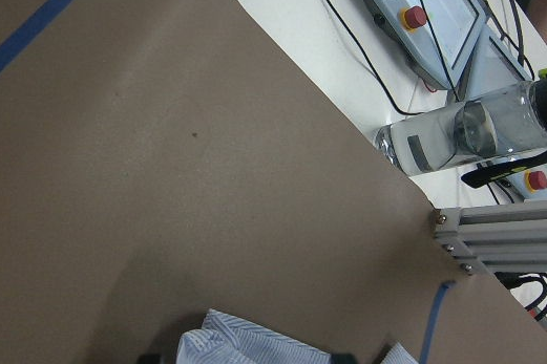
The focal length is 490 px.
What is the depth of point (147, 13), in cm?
32.9
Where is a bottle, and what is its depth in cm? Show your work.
Position in the image: (502, 123)
Opposite edges: (458, 101), (474, 160)
Size in pixels = sqrt((474 - 458)**2 + (160 - 101)**2) = 61 px
Real size ~ 6.5 cm
Depth = focal length * real size / size in pixels = 490 * 6.5 / 61 = 52.2 cm
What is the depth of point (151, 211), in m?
0.296
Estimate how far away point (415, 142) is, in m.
0.568
